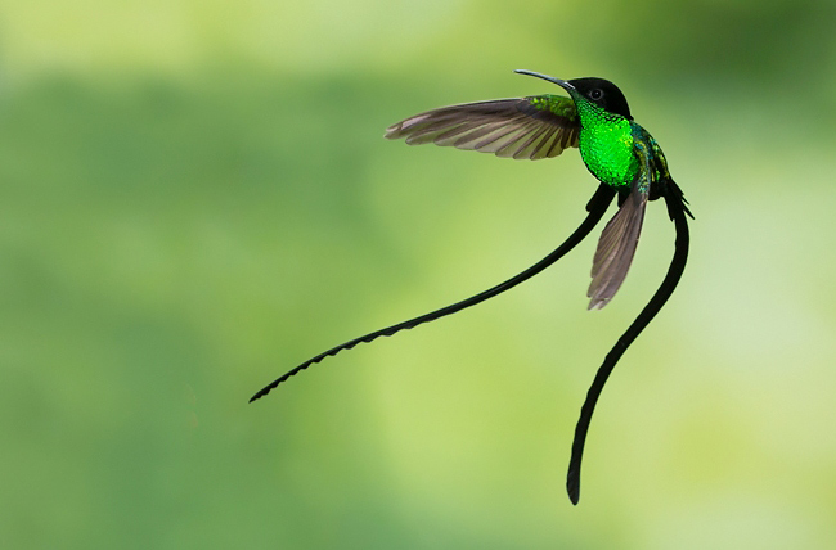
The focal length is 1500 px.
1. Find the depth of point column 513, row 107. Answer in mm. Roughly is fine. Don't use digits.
four hundred ninety millimetres
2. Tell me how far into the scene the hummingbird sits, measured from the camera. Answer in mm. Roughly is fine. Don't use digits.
four hundred fifty-six millimetres
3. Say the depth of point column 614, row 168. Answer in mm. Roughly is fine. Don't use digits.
four hundred fifty-six millimetres
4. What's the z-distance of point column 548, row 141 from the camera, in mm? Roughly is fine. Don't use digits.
five hundred nine millimetres
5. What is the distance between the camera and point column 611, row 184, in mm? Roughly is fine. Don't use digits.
four hundred fifty-eight millimetres
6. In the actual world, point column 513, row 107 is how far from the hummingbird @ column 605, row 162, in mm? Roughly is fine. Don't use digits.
forty-seven millimetres
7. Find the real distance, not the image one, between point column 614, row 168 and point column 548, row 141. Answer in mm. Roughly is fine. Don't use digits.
fifty-seven millimetres
